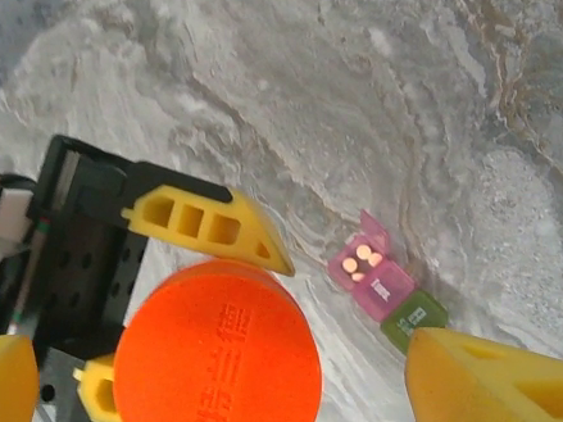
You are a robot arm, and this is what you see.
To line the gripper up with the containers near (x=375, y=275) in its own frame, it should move 11.6cm to the right and 15.6cm down.
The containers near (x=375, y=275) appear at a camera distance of 36.6cm.
